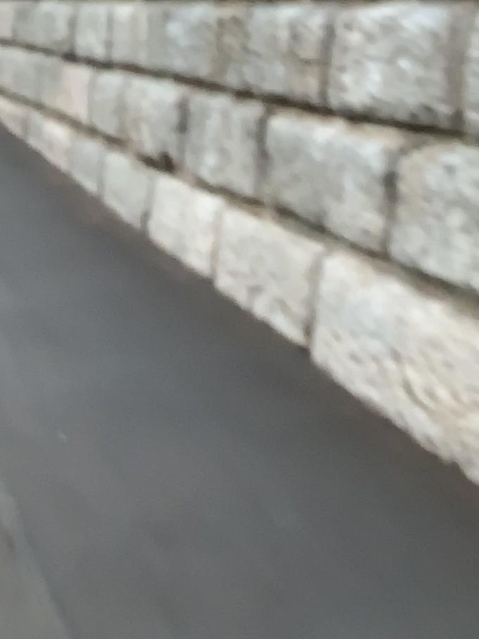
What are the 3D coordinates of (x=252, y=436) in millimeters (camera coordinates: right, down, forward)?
(39, 375, 3764)

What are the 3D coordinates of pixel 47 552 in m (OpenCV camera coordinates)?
(-0.50, 0.60, 2.98)

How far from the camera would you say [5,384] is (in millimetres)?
4169

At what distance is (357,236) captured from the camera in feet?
14.0

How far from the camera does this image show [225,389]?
4.19m

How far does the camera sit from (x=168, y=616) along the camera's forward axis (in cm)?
272

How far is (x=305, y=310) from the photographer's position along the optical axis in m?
4.64

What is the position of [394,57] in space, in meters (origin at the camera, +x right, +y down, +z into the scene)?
(0.54, -0.91, 3.93)

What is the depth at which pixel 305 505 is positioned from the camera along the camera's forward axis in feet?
10.8

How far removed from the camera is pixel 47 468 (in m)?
3.48

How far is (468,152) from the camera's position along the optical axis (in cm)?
356

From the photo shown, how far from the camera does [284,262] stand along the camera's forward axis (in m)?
4.89
